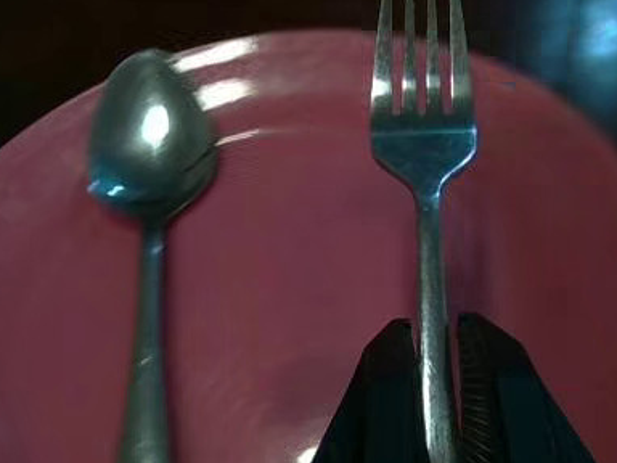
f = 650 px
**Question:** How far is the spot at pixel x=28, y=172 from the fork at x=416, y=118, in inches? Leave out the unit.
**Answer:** 5.1

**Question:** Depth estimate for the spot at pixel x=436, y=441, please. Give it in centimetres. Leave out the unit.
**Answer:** 8.5

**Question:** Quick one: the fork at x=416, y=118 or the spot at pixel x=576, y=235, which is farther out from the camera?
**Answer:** spot at pixel x=576, y=235

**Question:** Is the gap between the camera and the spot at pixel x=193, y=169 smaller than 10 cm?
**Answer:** No

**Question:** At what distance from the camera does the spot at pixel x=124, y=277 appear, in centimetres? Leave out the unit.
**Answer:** 19.0

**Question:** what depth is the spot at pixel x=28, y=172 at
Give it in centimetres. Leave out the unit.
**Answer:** 20.7

